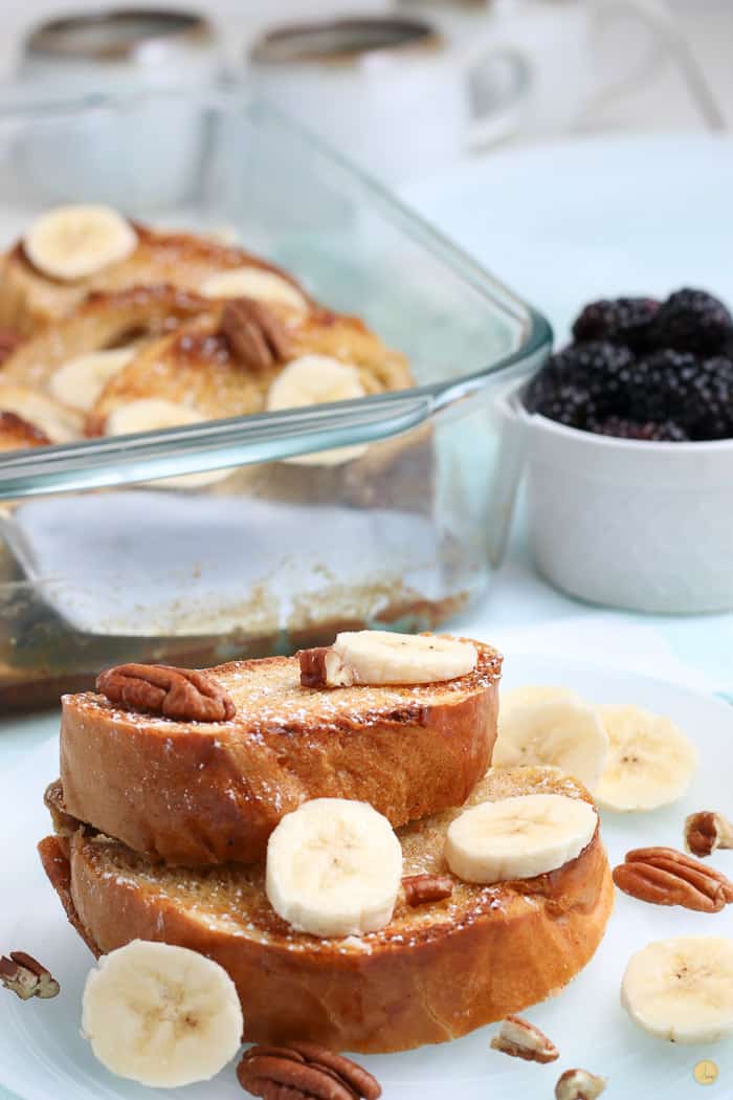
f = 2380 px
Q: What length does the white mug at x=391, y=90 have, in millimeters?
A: 112 mm
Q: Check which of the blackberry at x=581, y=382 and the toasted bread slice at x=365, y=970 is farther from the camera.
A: the blackberry
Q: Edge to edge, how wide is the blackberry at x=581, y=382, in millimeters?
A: 21 mm
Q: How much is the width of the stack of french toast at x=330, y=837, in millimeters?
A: 114 mm
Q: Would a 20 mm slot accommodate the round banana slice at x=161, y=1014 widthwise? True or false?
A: false
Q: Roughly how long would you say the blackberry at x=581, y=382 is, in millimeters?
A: 32 mm
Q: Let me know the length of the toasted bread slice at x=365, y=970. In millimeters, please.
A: 105 mm
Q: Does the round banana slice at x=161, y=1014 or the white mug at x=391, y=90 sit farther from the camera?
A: the white mug
